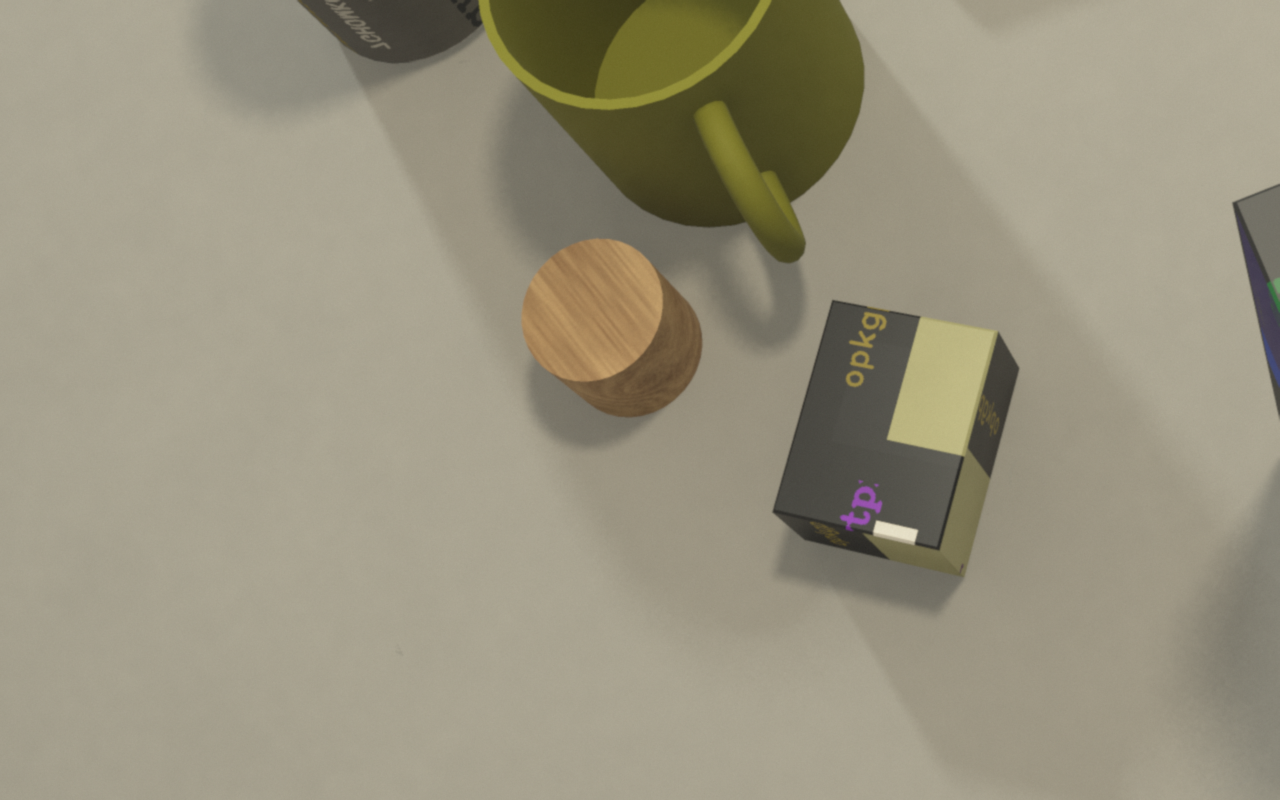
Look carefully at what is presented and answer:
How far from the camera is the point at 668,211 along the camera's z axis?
67.1 cm

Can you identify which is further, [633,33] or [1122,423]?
[633,33]

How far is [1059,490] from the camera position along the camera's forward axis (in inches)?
24.42

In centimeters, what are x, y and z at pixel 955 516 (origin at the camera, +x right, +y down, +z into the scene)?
(8.5, 3.2, 59.8)

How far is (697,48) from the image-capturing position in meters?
0.692

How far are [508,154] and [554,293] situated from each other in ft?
0.266

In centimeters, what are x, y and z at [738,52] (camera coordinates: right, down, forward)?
(2.6, -9.3, 58.8)

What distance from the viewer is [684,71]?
0.691 meters

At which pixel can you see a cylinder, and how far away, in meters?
(612, 328), 0.636 meters

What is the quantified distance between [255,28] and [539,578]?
226 millimetres

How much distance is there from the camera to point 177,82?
0.759 metres

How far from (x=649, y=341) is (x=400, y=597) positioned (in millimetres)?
118

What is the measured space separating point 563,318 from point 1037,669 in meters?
0.168

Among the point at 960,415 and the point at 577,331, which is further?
the point at 577,331

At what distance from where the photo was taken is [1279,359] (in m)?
0.480

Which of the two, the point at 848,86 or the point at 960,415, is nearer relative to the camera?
the point at 960,415

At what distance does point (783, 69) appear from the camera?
0.612 metres

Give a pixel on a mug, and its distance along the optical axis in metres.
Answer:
(675,129), 0.608 metres

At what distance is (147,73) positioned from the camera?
2.506 ft
